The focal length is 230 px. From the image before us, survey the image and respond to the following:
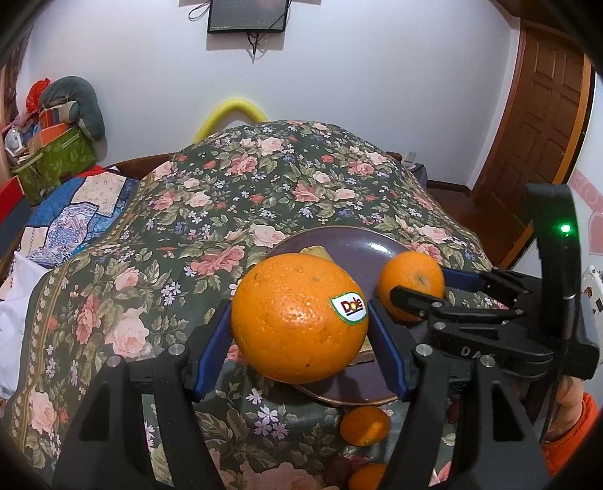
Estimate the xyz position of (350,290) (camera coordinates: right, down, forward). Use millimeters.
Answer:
(21, 20, 98)

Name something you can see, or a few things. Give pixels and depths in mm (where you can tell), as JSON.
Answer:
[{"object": "orange sleeve", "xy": [573, 445]}, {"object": "dark purple plate", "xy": [350, 240], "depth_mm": 263}]

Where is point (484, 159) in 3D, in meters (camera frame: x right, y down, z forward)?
(1.712, -0.796, 1.569)

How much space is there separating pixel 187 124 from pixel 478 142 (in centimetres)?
234.4

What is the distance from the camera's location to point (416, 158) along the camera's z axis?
159.4 centimetres

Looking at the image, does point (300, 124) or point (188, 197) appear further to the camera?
point (300, 124)

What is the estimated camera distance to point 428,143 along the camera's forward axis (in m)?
1.507

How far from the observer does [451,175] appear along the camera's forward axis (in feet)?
5.842

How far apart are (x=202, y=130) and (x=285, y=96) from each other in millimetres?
516

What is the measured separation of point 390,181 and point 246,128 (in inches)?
13.81

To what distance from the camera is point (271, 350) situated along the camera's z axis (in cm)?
8.1

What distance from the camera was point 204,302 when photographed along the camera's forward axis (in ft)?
0.633

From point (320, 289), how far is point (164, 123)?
1.461 meters

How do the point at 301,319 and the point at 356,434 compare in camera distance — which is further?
the point at 356,434

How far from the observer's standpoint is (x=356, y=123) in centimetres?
133.1

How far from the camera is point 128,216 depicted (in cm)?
36.4

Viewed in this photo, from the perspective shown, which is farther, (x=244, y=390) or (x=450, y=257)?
(x=450, y=257)

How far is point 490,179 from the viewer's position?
1543 millimetres
